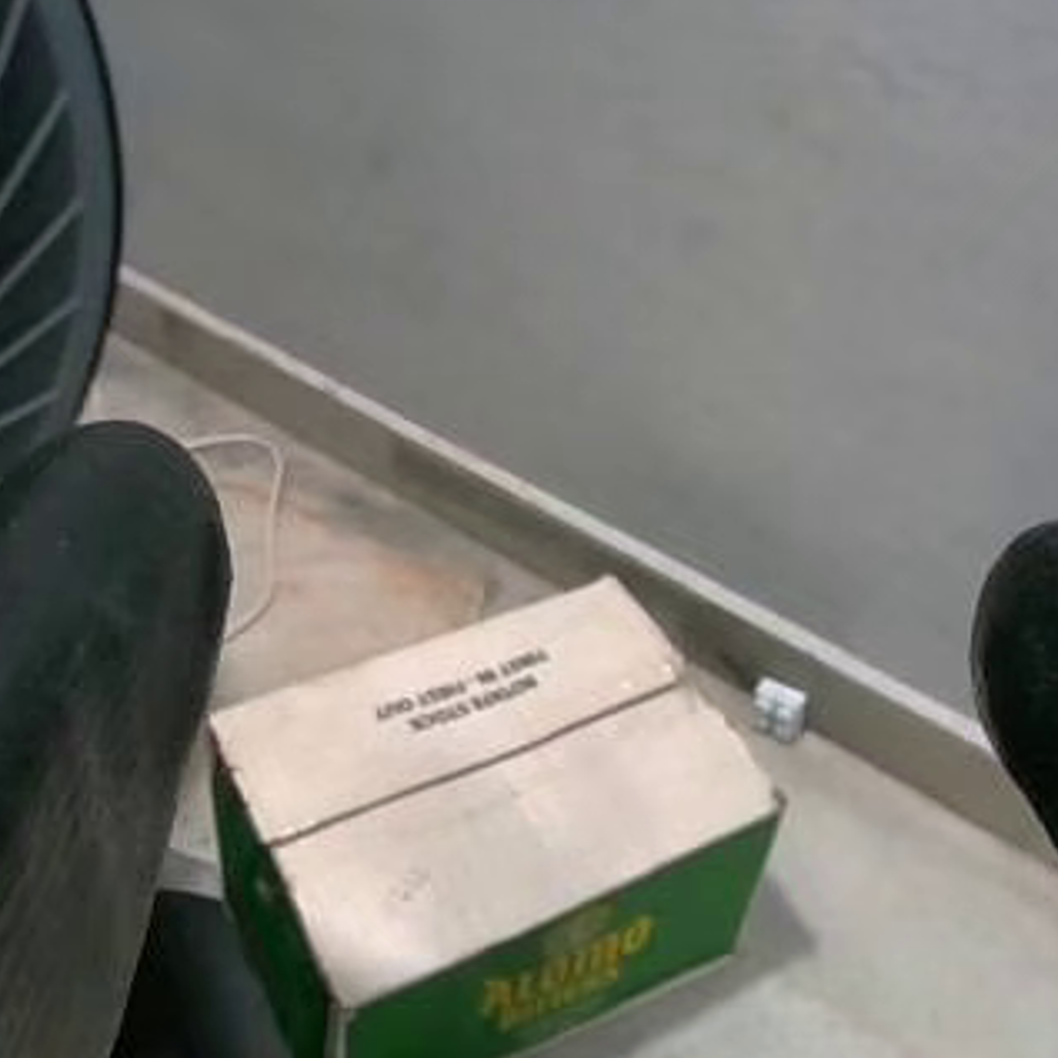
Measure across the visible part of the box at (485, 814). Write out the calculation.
Actual size ≈ 24.4 cm
Opposite edges: (411, 649), (580, 1024)
Size in the image = √((580 − 411)² + (1024 − 649)²) = 411 px
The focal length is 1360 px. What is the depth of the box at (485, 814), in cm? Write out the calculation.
Distance = focal length × actual size / size in the image = 1360 × 24.4 / 411 = 80.7 cm
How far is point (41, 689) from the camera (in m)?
0.067
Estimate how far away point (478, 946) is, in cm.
69.4
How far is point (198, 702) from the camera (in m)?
0.093
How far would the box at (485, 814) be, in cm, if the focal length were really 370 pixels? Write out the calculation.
Distance = focal length × actual size / size in the image = 370 × 24.4 / 411 = 22.0 cm
